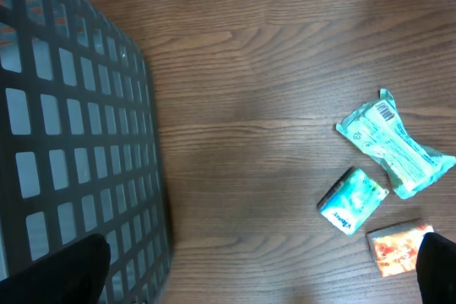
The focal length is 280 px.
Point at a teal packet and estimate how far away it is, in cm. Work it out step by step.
Location: (416, 165)
Edge pixels: (361, 107), (432, 182)
Size in pixels = √((432 - 361)² + (182 - 107)²) = 103 px
Actual size ≈ 12.1 cm
Distance from the camera = focal length × actual size / size in pixels = 280 × 12.1 / 103 = 32.9 cm
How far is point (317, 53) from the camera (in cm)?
35.9
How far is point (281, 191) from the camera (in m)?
0.378
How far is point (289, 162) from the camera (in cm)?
37.3
